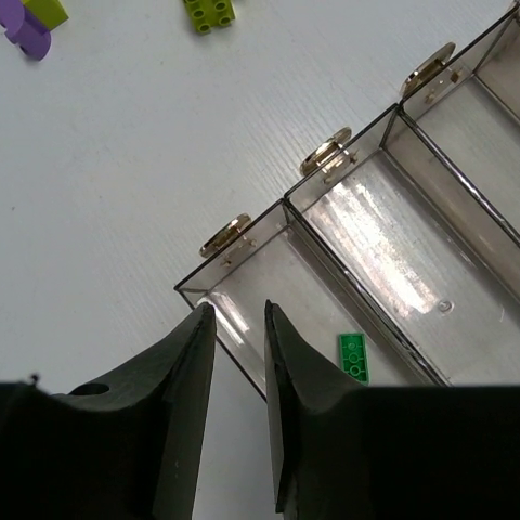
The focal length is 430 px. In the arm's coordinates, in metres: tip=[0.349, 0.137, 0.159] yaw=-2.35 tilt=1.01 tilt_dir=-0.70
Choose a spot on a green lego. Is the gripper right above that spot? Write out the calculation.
Green lego: at (207, 16)
Where the gripper would land: (272, 316)
Gap right in the picture ≈ -0.047 m
Gap up in the picture ≈ 0.212 m
Picture right, in the arm's axes = (cos(yaw), sin(yaw)) = (cos(-2.35), sin(-2.35)) = (-0.703, -0.711)
Picture up, in the arm's axes = (-sin(yaw), cos(yaw)) = (0.711, -0.703)
Move = gap right × picture right + gap up × picture up = -0.047 × (-0.703, -0.711) + 0.212 × (0.711, -0.703) = (0.184, -0.116) m
Target = tip + move = (0.349, 0.137) + (0.184, -0.116) = (0.533, 0.021) m
Length of the move = √(0.184² + (-0.116)²) = 0.218 m
Lined up (within 0.02 m)? 0.218 ≥ 0.02, so no
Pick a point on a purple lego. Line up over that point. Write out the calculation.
Purple lego: at (26, 33)
Where the gripper would land: (272, 316)
Gap right in the picture ≈ -0.180 m
Gap up in the picture ≈ 0.203 m
Picture right, in the arm's axes = (cos(yaw), sin(yaw)) = (cos(-2.35), sin(-2.35)) = (-0.703, -0.711)
Picture up, in the arm's axes = (-sin(yaw), cos(yaw)) = (0.711, -0.703)
Move = gap right × picture right + gap up × picture up = -0.180 × (-0.703, -0.711) + 0.203 × (0.711, -0.703) = (0.271, -0.015) m
Target = tip + move = (0.349, 0.137) + (0.271, -0.015) = (0.620, 0.122) m
Length of the move = √(0.271² + (-0.015)²) = 0.271 m
Lined up before moving (within 0.02 m)? 0.271 ≥ 0.02, so no
